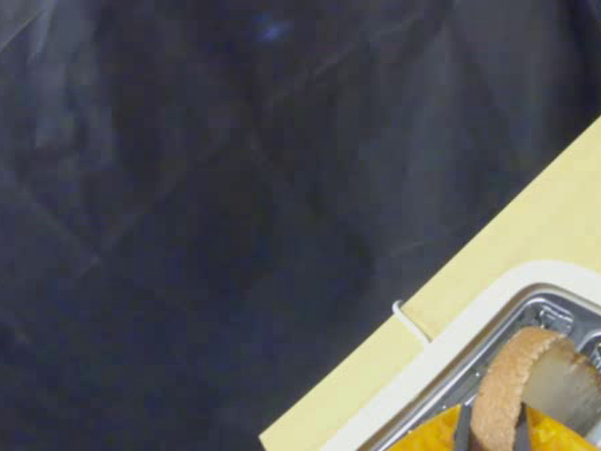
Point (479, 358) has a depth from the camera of 17.9 centimeters.
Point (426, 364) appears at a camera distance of 18.9 centimeters.
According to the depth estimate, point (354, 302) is 78.6 centimeters from the camera.
